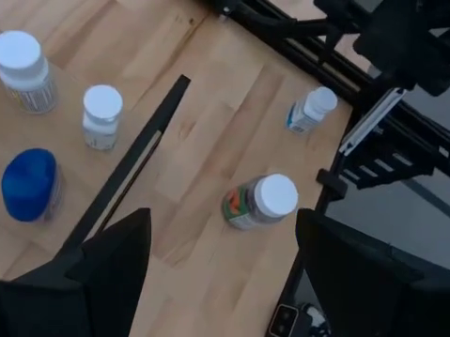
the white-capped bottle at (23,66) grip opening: 5 centimeters.
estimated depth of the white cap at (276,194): 36 centimeters.
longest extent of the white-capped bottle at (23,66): 10 centimeters.
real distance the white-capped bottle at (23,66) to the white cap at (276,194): 30 centimeters.
